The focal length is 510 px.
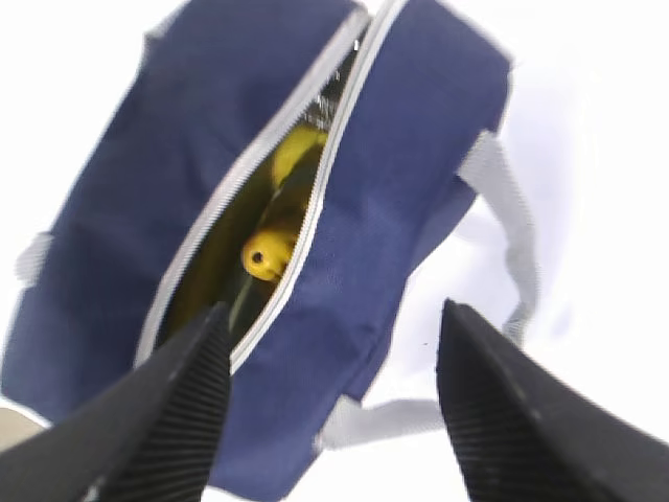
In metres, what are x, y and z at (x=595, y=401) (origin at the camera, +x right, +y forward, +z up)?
(0.187, 0.375, -0.122)

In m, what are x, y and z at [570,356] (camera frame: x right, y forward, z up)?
(0.171, 0.379, -0.091)

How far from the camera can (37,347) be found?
19.4cm

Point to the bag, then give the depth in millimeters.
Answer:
(387, 188), 180 millimeters

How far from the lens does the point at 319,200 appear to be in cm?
17.4

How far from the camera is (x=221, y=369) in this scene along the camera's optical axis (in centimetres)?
11.1

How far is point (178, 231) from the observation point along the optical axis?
0.19 metres

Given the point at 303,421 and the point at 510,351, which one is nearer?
the point at 510,351

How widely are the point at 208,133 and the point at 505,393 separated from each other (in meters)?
0.14

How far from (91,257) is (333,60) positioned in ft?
0.37

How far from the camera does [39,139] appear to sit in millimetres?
412

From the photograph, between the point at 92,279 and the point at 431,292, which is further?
the point at 431,292

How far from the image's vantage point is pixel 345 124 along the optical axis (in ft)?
0.56

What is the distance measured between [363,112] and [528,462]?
0.409 feet

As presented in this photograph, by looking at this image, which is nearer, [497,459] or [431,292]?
[497,459]

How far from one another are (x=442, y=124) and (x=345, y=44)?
4.4 centimetres

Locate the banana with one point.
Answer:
(266, 255)

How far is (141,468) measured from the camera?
69 mm

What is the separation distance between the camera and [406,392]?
15.00 inches
